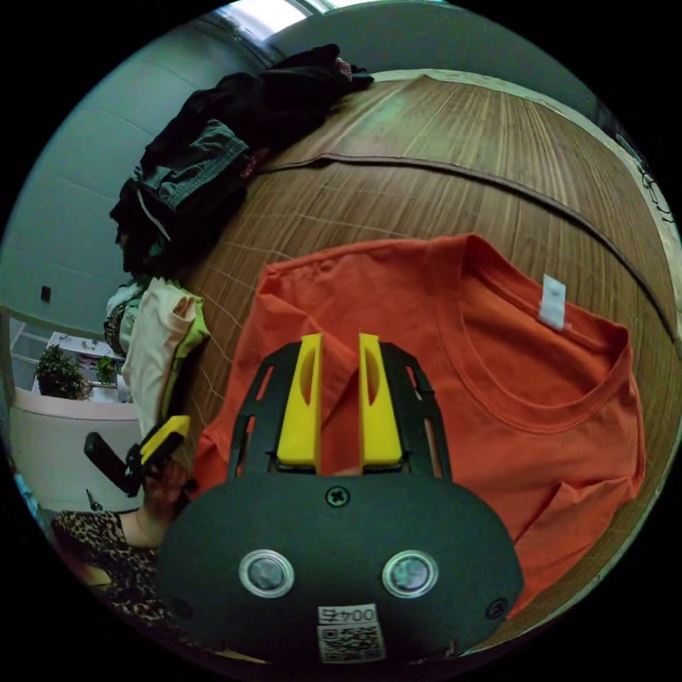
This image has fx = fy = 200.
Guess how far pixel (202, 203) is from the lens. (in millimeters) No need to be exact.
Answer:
286
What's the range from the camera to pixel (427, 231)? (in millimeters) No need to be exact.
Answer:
172
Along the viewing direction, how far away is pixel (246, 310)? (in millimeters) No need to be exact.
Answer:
257
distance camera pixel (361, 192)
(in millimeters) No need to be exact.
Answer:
210
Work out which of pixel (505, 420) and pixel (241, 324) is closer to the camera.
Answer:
pixel (505, 420)
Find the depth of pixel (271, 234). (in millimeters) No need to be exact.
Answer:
266
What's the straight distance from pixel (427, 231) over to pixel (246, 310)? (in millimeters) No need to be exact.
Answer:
245
